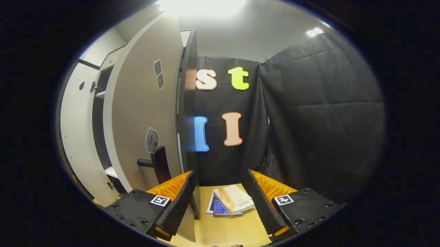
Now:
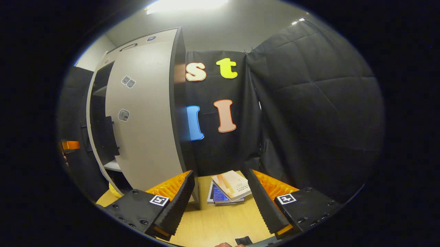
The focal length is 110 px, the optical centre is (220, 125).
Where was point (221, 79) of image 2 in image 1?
[232, 90]
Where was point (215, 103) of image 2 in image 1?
[223, 115]
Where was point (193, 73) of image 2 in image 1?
[203, 81]
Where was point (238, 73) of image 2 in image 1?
[249, 85]
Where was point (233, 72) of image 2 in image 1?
[245, 83]
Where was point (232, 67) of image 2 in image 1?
[244, 77]
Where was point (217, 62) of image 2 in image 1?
[229, 70]
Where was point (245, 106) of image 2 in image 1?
[254, 120]
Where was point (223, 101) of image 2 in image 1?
[232, 113]
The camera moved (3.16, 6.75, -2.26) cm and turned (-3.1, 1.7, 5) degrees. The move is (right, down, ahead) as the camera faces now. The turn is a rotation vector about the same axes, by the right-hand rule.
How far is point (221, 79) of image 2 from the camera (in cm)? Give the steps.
Same point in image 1: (232, 90)
Lens distortion: too large to triangulate
Depth ≈ 90.6 cm
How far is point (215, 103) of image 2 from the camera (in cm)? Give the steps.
Same point in image 1: (223, 115)
Lens distortion: small
Without the rotation = (223, 115) rotated by (3.1, -1.7, -5) degrees = (219, 109)
Disparity in y = 109 - 103 = 6 px, too small to triangulate
Depth ≈ 89.3 cm
